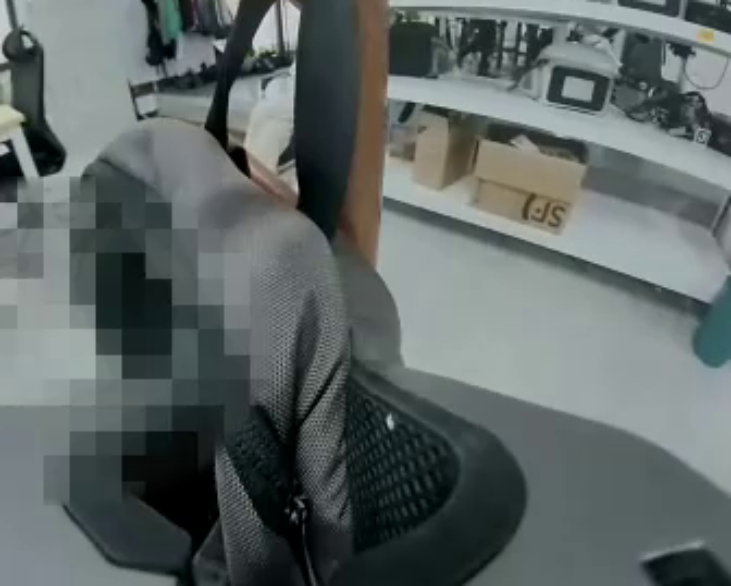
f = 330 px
The point at (101,1) and the point at (129,116): which of them is farther from the lens? point at (129,116)
Guess how far the point at (538,184) is from the lens. (in m) 1.14
Camera-to-point at (403,284) range? (in m) 1.31
I want to know how far the point at (33,175) is from the camera. (in m) 0.89
Would you say the point at (512,293) sits under 2.9m away from the camera? Yes.
0.5m — is the point at (410,68) closer than that to the camera? No.
